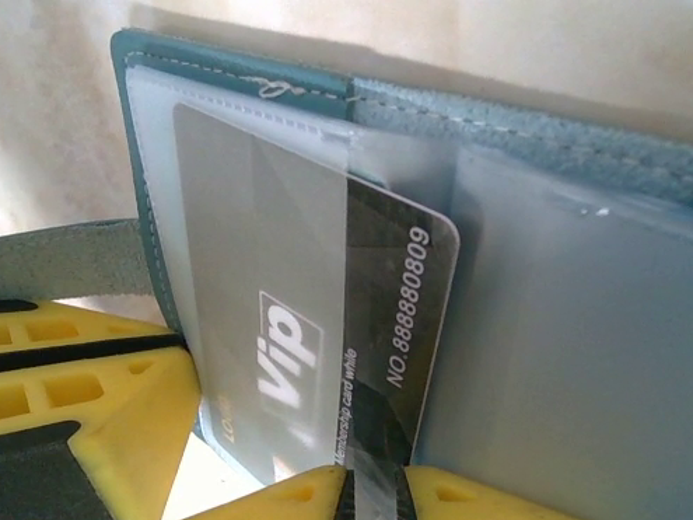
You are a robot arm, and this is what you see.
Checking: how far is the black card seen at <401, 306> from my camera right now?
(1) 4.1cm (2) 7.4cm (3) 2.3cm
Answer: 2
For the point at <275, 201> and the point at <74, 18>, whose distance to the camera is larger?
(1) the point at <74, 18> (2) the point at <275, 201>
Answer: 1
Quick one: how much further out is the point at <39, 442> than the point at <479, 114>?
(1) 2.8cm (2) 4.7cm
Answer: 1
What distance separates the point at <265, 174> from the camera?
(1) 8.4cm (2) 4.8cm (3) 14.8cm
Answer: 1
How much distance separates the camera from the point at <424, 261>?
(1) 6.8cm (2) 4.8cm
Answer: 1
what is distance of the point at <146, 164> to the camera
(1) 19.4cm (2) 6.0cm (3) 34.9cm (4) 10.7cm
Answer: 4
